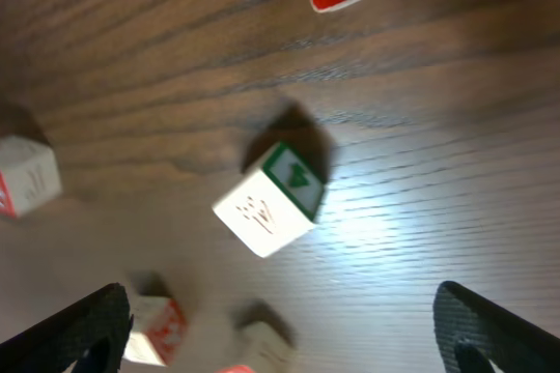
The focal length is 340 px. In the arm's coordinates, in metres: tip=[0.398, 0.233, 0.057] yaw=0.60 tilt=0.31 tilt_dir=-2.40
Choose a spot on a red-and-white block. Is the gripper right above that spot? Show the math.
Red-and-white block: at (11, 173)
Spot straight below the gripper: (307, 235)
Gap right in the image ≈ -0.157 m
Gap up in the image ≈ 0.001 m
Image right, in the arm's axes = (cos(yaw), sin(yaw)) = (cos(0.60), sin(0.60)) = (0.825, 0.565)
Image up, in the arm's axes = (-sin(yaw), cos(yaw)) = (-0.565, 0.825)
Move = gap right × image right + gap up × image up = -0.157 × (0.825, 0.565) + 0.001 × (-0.565, 0.825) = (-0.130, -0.088) m
New position = tip + move = (0.398, 0.233) + (-0.130, -0.088) = (0.268, 0.145) m
Length of the move = √((-0.130)² + (-0.088)²) = 0.157 m
Lined up (within 0.02 m)? 0.157 ≥ 0.02, so no
